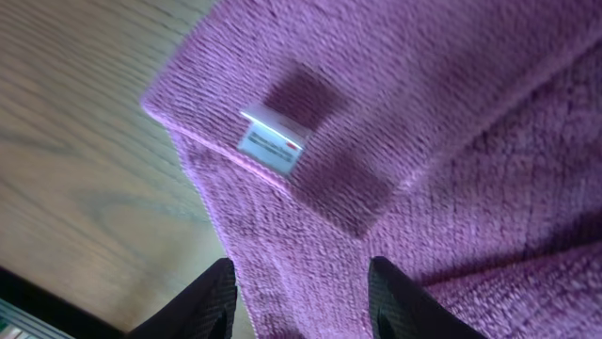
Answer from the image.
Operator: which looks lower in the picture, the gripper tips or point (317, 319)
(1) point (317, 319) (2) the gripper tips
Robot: 1
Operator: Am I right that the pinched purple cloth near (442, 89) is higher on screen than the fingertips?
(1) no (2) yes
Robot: 2
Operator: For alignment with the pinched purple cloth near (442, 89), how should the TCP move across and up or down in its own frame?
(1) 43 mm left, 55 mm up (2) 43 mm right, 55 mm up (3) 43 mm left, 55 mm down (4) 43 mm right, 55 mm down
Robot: 2
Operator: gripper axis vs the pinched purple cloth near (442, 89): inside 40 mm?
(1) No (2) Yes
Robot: 1
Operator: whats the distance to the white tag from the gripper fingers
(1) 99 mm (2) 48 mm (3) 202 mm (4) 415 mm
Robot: 2
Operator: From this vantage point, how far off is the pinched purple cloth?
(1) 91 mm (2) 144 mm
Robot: 1
